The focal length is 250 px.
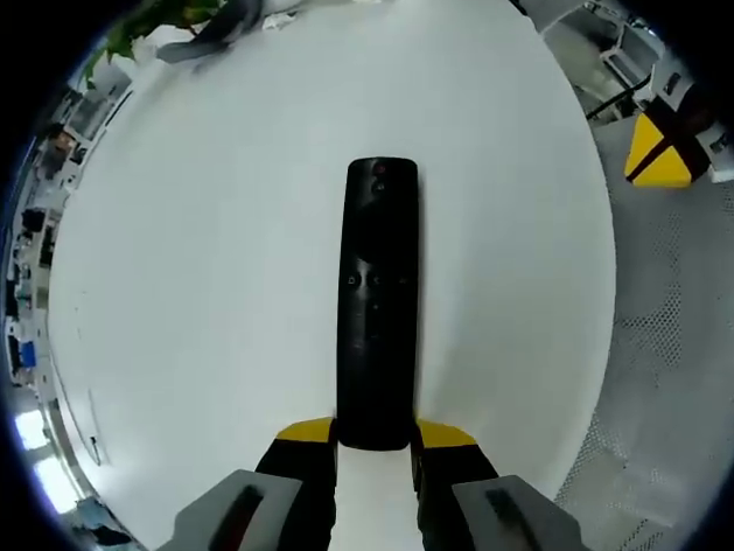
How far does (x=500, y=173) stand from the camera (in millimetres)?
126

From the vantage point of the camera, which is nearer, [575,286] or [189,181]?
[575,286]

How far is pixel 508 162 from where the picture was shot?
4.99 inches

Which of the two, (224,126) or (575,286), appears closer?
(575,286)

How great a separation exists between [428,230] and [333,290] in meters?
0.059

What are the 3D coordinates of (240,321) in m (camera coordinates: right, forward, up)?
(-0.075, 0.130, -0.026)

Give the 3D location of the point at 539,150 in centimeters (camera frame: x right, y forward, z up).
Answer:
(11.9, 12.6, 9.3)

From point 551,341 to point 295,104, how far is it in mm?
236

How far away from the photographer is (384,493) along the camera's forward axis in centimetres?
10.7

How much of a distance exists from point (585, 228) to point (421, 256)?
0.121 m

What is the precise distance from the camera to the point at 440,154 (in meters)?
0.132

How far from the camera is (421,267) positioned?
0.406 ft

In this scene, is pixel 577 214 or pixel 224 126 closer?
pixel 577 214

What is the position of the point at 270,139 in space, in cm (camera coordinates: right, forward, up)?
(-6.9, 14.7, 9.7)

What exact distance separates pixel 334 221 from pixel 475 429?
5.52 inches

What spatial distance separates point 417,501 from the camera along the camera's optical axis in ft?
0.340

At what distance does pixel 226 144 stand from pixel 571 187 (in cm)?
25.6

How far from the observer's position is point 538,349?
0.362 feet

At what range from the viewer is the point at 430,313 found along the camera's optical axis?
0.394 ft

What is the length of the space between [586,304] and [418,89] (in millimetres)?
187

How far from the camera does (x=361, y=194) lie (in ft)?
0.370
